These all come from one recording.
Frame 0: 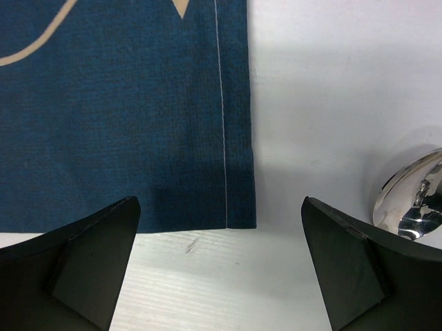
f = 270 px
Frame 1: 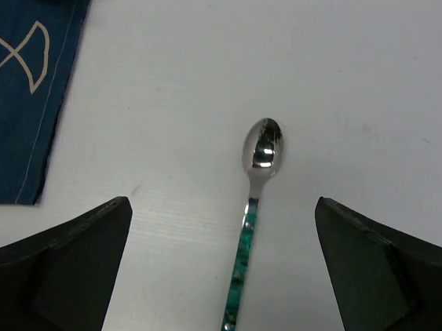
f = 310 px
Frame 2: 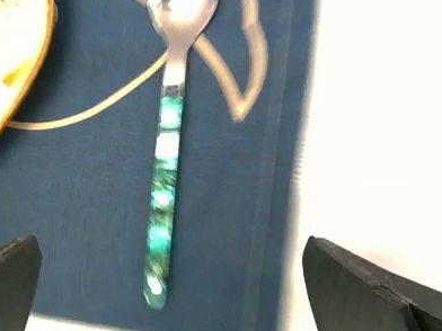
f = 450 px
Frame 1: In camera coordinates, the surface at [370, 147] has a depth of 333 millimetres.
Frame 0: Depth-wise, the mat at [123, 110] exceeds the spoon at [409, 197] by 29 millimetres.
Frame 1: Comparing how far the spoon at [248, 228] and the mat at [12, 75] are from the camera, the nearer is the spoon.
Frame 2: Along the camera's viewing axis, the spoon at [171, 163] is 246 millimetres out.
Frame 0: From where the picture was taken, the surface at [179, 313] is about 194 millimetres away.
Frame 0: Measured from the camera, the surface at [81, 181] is 181 millimetres away.
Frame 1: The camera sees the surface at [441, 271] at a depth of 62 millimetres.
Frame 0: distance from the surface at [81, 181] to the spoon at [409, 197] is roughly 196 millimetres
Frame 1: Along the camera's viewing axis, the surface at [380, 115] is 344 millimetres out.
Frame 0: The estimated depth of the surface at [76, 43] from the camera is 166 millimetres.
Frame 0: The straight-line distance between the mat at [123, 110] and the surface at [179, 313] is 146 millimetres.
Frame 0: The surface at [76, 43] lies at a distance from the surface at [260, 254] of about 177 millimetres.
